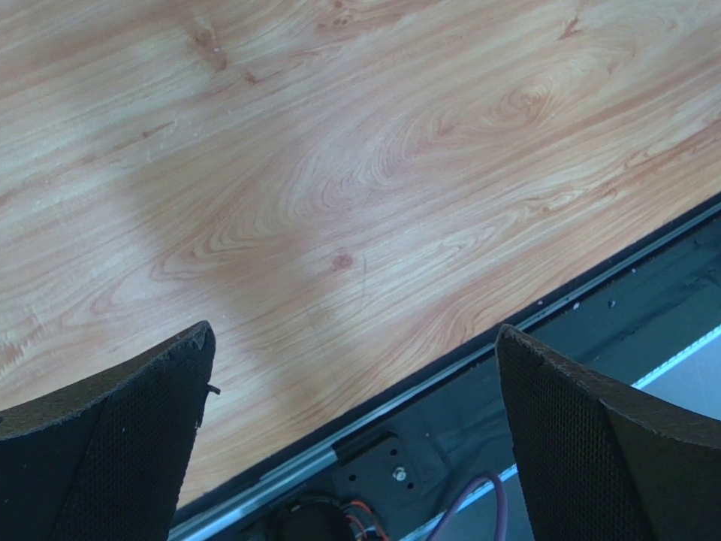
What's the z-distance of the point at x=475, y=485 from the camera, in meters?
0.452 m
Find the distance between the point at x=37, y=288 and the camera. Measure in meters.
0.304 m
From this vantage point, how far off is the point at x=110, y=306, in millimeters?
320 mm
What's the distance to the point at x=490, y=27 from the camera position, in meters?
0.369 m
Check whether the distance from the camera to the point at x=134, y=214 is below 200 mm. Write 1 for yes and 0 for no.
0
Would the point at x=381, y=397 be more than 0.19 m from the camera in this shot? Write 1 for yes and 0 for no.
1
